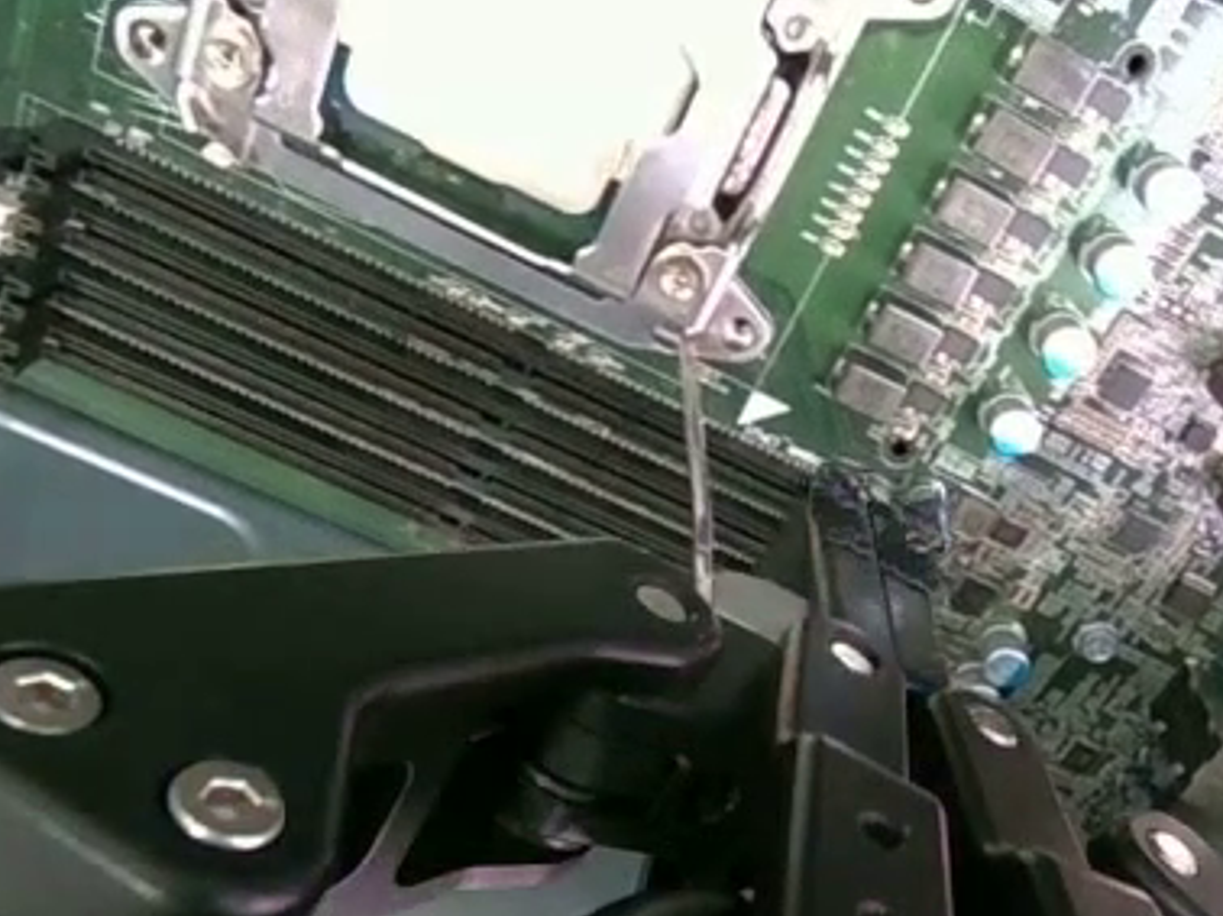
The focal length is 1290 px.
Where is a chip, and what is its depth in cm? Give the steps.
Location: (1056, 72)
Edges: (1023, 57), (1092, 92)
Span in the image = sqrt((1092 - 1023)**2 + (92 - 57)**2) = 77 px
True span ~ 1.1 cm
Depth = focal length * true span / span in the image = 1290 * 1.1 / 77 = 18.4 cm
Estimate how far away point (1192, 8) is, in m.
0.175
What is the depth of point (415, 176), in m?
0.186
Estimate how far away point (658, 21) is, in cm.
17.1
